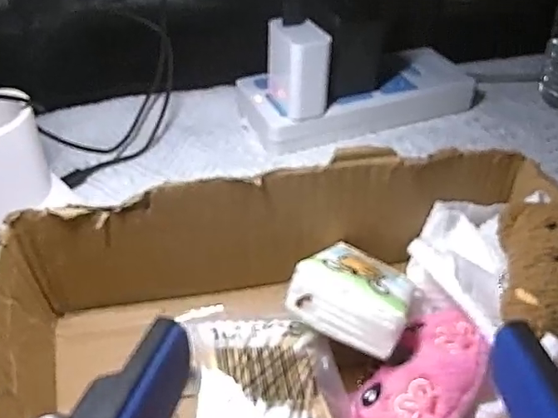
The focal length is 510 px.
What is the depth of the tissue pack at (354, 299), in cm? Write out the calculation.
True size ≈ 4.9 cm
Endpoints: (295, 267), (406, 327)
Size in pixels = √((406 - 295)² + (327 - 267)²) = 126 px
Distance from the camera = focal length · true size / size in pixels = 510 · 4.9 / 126 = 19.8 cm
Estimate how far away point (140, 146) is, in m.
0.34
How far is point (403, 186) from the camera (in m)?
0.25
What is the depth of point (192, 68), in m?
0.39
